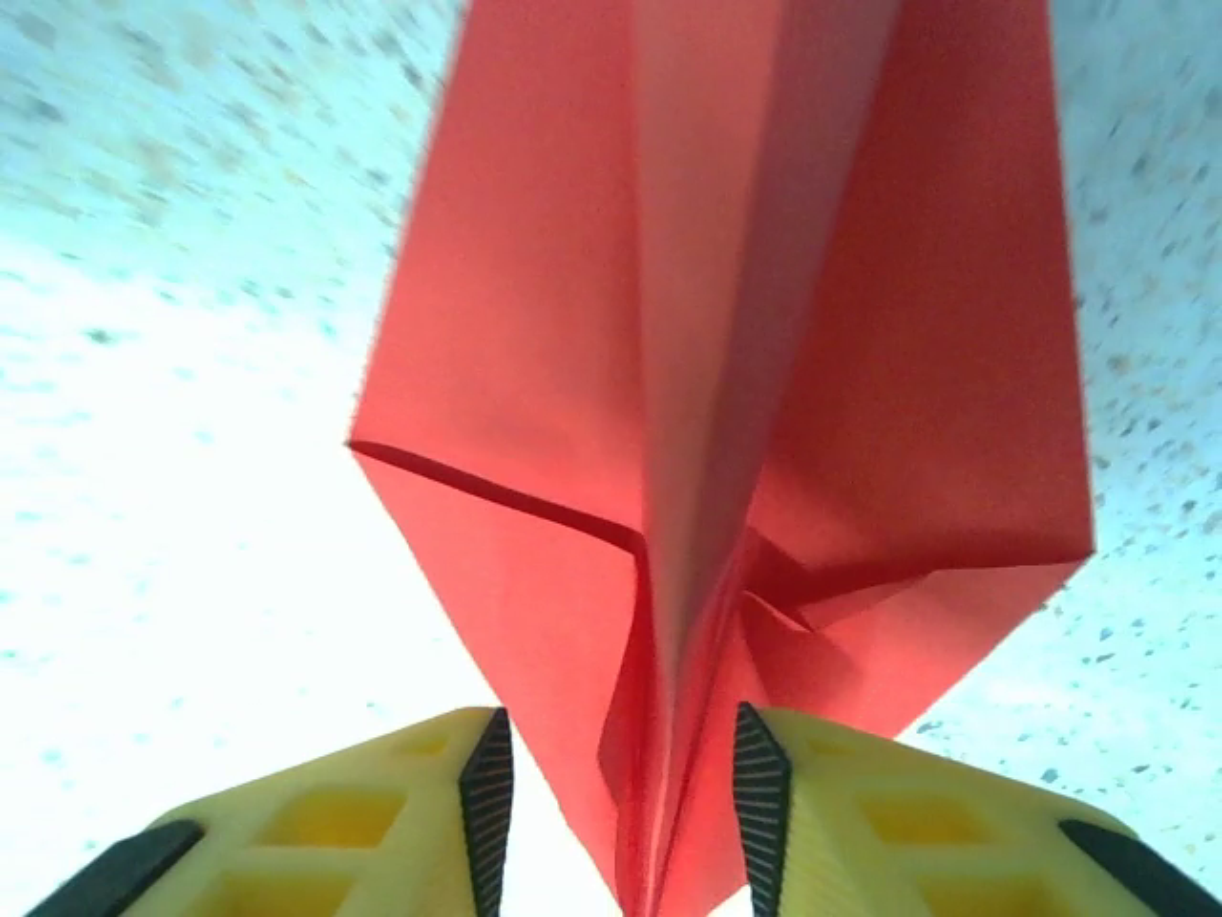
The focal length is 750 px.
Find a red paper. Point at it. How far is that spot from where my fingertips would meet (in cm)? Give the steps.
Where the fingertips would meet: pixel (625, 744), depth ~ 9.3 cm
Red paper: pixel (718, 428), depth ~ 11.5 cm
Ahead = object depth - fingertip depth = 11.5 - 9.3 = 2.2 cm
Right of the fingertips ~ 1.5 cm
Down from the fingertips ~ -4.0 cm
Straight-line distance = sqrt(ahead**2 + right**2 + down**2) = sqrt(2.2**2 + 1.5**2 + (-4.0)**2) = 4.8 cm
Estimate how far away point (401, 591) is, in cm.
14.7
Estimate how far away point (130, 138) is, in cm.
12.3
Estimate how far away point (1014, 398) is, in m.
0.116
